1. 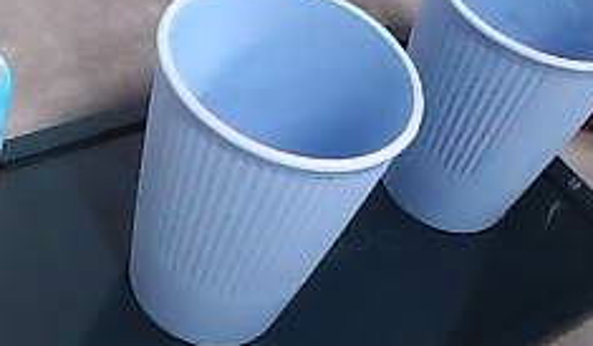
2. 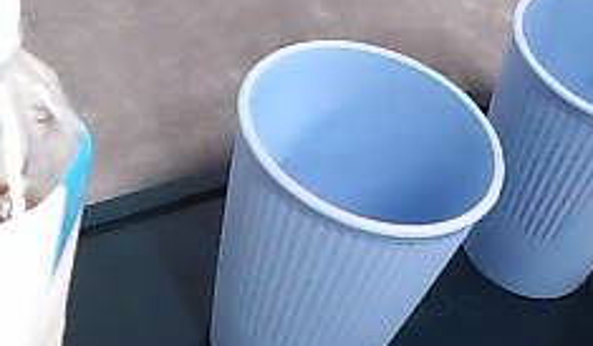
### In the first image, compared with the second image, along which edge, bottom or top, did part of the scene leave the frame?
Top

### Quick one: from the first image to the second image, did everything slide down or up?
Down

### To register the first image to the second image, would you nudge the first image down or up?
Down

